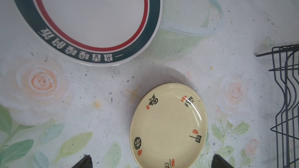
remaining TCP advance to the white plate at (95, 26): 13.5 cm
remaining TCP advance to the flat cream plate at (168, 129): 11.2 cm
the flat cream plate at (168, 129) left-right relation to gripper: Right
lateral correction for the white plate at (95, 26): Left
